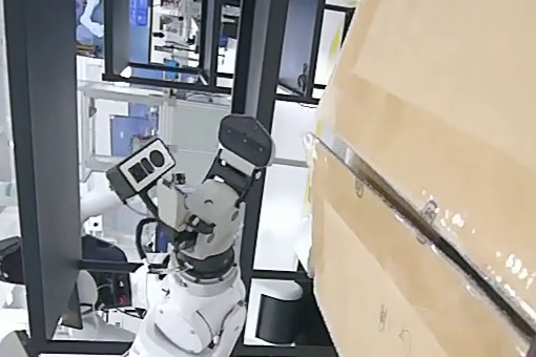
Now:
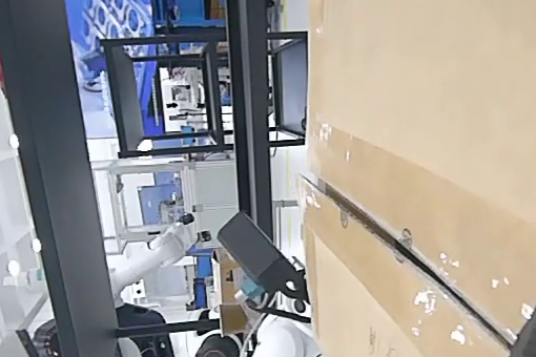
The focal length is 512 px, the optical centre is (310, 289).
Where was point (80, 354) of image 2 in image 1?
[43, 283]
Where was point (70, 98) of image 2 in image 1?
[67, 7]
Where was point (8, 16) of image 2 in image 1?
out of view
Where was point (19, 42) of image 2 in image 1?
out of view
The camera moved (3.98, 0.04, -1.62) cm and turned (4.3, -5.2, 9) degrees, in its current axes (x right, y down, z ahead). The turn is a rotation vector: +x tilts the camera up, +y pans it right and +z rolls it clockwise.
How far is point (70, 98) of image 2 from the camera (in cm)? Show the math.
Same point in image 1: (67, 7)
Lens distortion: too large to triangulate
Depth ~ 92.2 cm
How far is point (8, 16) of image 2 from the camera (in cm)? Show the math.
Same point in image 1: out of view, so can't triangulate
Depth ~ 65.5 cm
